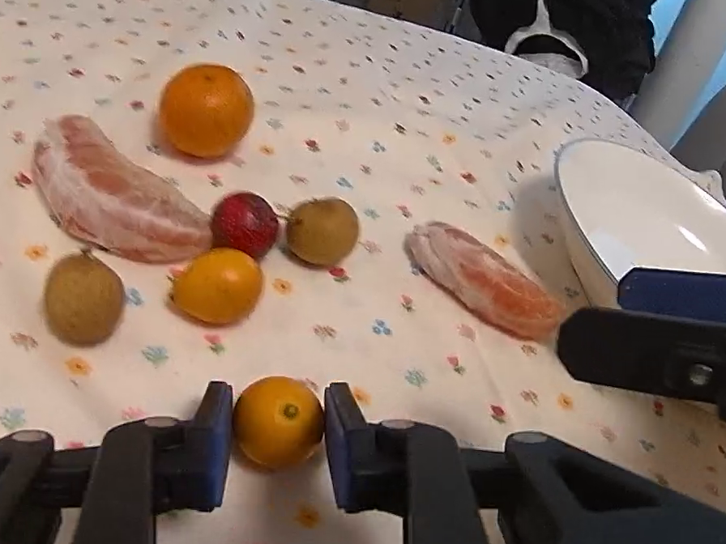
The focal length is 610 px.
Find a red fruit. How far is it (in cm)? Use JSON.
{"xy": [245, 223], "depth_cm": 21.2}
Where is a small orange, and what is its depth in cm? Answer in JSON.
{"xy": [204, 113], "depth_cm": 24.6}
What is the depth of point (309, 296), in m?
0.221
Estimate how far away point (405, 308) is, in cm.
23.0
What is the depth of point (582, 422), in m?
0.208
